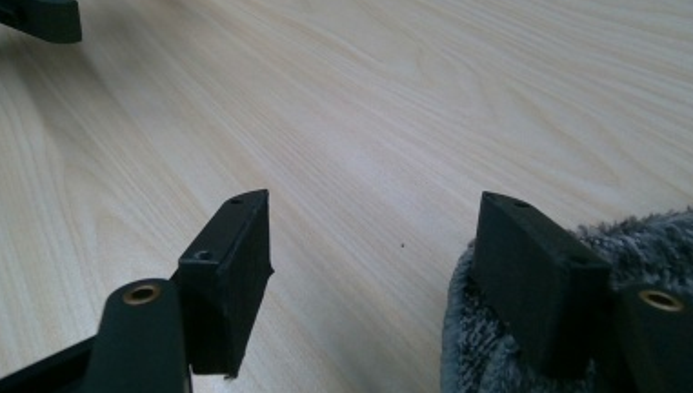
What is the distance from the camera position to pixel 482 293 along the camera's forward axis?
10.0 centimetres

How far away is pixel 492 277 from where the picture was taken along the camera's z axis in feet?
0.31

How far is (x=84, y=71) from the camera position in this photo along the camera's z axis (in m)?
0.24

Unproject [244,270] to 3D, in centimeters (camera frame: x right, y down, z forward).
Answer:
(-2.0, 1.5, 7.8)

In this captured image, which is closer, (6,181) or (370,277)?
(370,277)

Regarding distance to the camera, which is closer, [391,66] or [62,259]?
[62,259]

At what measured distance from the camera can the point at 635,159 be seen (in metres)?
0.17

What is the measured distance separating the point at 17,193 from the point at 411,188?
186 millimetres

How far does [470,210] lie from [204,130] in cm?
13.4

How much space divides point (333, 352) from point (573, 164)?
0.13 m

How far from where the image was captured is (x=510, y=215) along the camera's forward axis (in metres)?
0.09

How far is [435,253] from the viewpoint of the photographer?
0.499 feet

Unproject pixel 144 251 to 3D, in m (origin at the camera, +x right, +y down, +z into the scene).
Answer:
(-0.083, 0.023, 0.161)

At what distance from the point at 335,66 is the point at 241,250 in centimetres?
16.7

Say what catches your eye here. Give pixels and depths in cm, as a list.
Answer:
- cloth (502, 366): 9.9 cm

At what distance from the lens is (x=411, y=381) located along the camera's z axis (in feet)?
0.42

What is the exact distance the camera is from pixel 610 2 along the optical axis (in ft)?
0.77

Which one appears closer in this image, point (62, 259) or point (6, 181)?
point (62, 259)
